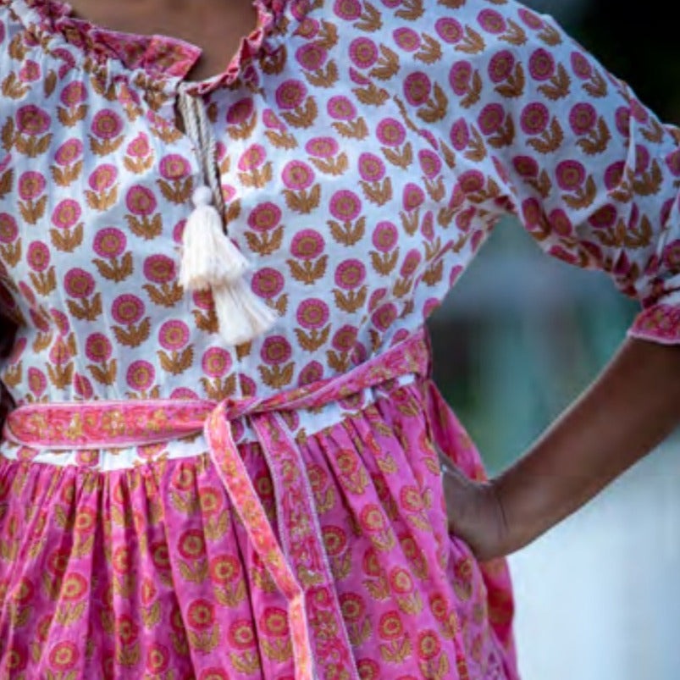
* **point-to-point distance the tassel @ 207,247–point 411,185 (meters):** 0.18
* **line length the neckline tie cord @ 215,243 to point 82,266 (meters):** 0.10
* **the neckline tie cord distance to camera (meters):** 1.67
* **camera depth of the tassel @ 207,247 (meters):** 1.67
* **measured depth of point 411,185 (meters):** 1.75
